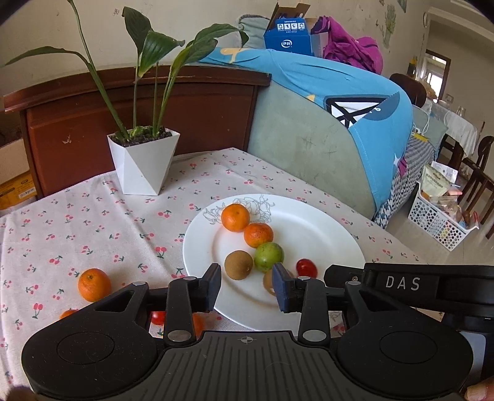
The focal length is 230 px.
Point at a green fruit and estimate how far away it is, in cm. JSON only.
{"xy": [270, 254], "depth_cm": 21.6}
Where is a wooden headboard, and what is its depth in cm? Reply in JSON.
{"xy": [67, 121], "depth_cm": 23.7}
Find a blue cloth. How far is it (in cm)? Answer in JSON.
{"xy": [332, 84], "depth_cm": 34.6}
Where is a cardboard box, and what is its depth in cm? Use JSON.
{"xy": [287, 32], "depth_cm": 46.1}
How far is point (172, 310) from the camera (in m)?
0.074
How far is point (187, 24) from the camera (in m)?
0.564
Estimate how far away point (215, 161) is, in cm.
42.6
